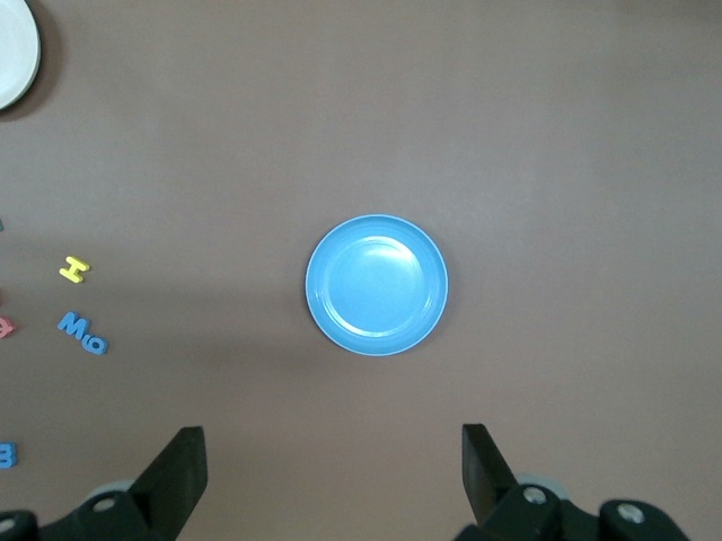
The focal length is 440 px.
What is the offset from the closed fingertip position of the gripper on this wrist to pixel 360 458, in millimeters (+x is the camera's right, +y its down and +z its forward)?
(6, 216, 482)

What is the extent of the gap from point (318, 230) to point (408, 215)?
0.424 ft

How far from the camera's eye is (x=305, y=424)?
643mm

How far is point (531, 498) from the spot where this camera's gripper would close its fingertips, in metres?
0.080

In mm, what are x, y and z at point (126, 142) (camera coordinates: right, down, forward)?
(-336, -185, 616)

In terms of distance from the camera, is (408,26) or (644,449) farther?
(644,449)

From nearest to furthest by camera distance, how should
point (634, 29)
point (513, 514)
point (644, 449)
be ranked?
1. point (513, 514)
2. point (634, 29)
3. point (644, 449)

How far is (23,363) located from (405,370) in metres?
0.567

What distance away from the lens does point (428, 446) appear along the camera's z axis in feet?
2.106

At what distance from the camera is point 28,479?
0.657 meters

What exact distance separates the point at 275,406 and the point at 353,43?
529 mm

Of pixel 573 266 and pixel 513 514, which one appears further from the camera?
pixel 573 266

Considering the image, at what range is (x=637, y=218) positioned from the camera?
0.611m

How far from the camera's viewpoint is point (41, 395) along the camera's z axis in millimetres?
646

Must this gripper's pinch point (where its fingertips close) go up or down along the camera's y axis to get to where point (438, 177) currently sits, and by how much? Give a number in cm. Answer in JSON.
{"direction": "up", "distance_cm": 19.3}

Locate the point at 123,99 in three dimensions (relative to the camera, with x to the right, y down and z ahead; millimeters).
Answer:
(-339, -244, 611)

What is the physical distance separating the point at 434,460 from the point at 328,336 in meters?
0.247

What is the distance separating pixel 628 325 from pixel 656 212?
16.4 centimetres

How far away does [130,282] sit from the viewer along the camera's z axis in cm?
63.1

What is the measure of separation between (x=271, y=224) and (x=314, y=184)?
0.084 metres

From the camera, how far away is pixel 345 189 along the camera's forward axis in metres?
0.616

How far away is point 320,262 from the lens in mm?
612

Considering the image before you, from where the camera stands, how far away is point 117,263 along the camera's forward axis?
2.065ft

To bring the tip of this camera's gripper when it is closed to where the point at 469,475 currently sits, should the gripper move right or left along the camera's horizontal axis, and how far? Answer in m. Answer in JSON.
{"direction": "right", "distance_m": 0.046}

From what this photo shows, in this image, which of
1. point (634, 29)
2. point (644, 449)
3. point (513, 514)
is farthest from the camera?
point (644, 449)

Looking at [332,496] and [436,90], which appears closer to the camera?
[436,90]

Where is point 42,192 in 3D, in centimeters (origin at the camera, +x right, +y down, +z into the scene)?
(-46.3, -11.6, 62.4)
